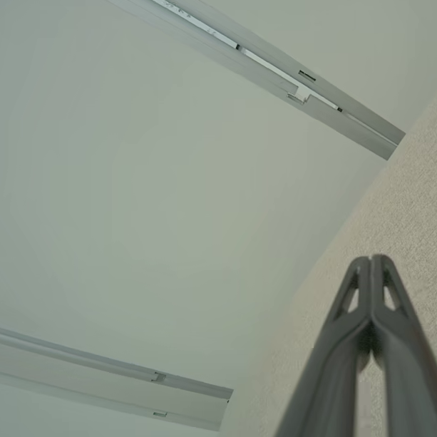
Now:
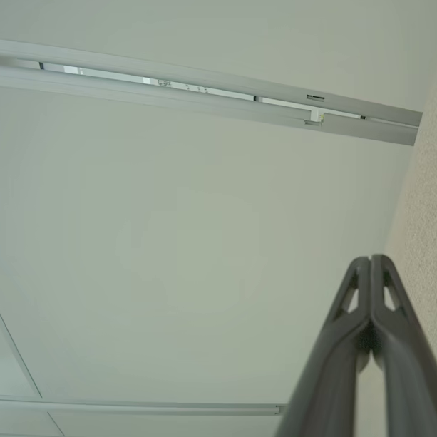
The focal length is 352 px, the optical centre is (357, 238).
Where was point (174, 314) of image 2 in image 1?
[77, 244]
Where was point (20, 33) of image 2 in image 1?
out of view
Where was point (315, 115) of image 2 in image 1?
[301, 93]
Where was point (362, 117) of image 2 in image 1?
[339, 109]
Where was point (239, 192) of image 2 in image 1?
[195, 140]
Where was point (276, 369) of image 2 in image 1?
[172, 334]
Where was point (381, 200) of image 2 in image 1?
[335, 198]
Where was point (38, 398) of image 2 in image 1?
out of view
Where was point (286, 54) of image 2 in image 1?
[293, 23]
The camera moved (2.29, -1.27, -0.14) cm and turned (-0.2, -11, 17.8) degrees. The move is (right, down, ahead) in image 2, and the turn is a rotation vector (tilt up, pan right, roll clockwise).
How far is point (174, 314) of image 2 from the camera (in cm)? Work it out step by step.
Same point in image 1: (77, 244)
Lens distortion: too large to triangulate
Depth by eye ≈ 89.5 cm
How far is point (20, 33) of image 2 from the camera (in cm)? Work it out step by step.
Same point in image 1: out of view, so can't triangulate
Depth by eye ≈ 56.5 cm
